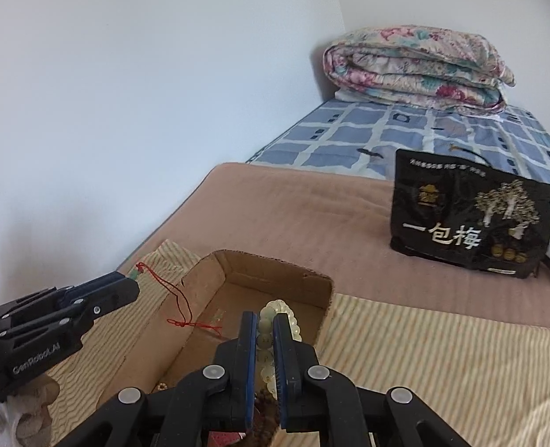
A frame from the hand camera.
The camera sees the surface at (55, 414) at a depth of 22.1 centimetres.
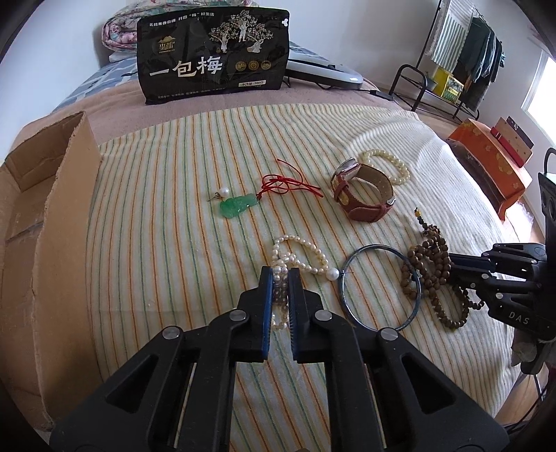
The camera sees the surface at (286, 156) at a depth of 20.2 centimetres.
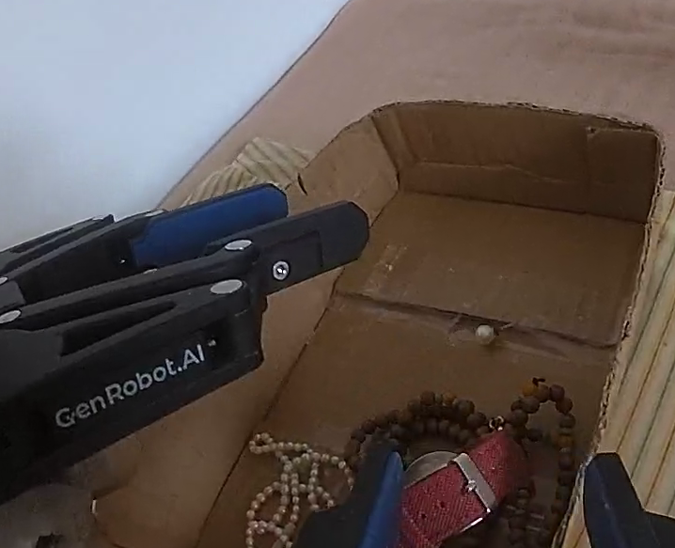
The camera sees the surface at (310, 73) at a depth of 52.2 centimetres.
